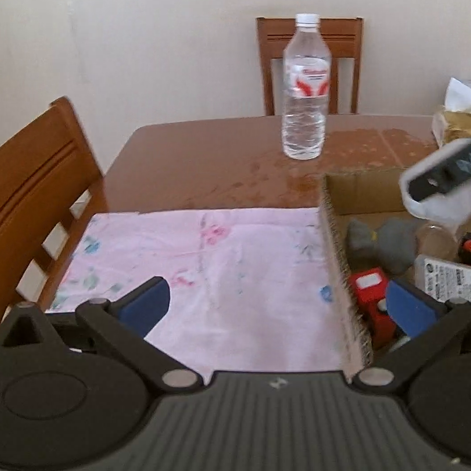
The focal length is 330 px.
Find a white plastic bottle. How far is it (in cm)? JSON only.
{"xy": [307, 57], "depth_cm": 42.5}
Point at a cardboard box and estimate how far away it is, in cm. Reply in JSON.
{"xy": [370, 196], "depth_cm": 37.5}
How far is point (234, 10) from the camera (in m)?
1.054
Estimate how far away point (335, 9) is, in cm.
106.9
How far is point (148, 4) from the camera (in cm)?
100.3
